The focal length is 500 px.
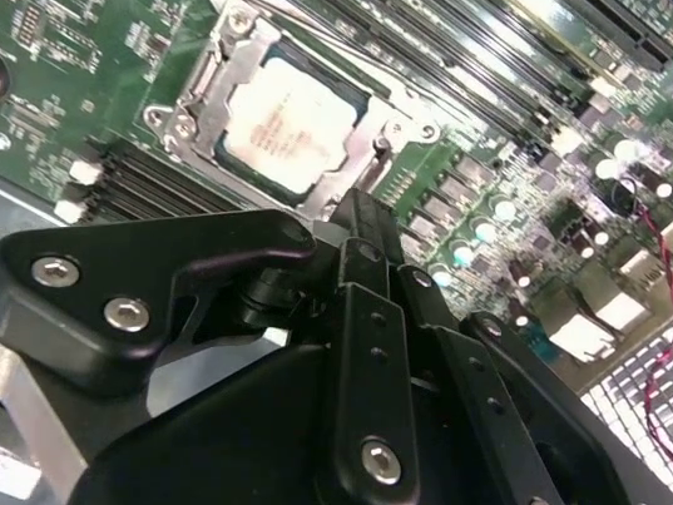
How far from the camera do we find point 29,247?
2.89 inches

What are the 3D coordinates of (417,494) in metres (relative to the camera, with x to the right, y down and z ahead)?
(0.011, 0.031, 0.065)

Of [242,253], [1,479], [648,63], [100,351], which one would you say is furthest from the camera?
[648,63]

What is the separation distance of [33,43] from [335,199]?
0.438 feet

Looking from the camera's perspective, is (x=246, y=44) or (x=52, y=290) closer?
(x=52, y=290)

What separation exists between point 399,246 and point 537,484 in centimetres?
8.1

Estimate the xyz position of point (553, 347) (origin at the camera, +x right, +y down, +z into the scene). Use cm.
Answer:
(10.4, 4.6, 24.0)

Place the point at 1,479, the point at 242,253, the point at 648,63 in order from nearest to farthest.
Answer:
the point at 242,253 < the point at 1,479 < the point at 648,63

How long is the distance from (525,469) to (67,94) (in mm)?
208

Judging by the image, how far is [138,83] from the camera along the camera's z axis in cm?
19.4

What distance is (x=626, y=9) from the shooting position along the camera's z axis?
16.8cm

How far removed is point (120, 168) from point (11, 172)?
0.174 ft

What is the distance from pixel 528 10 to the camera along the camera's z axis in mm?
175

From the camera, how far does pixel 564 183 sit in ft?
0.686

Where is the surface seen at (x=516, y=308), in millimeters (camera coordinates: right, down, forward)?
(85, 26, 235)

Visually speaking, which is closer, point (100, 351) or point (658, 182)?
point (100, 351)

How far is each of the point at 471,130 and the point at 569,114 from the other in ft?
0.118

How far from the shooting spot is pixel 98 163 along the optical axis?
0.196m

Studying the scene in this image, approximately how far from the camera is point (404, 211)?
0.219m

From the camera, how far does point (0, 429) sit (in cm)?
7.9

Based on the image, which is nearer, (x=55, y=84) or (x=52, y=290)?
(x=52, y=290)

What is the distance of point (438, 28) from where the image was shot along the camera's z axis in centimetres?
17.9

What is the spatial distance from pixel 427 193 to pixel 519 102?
0.051 m
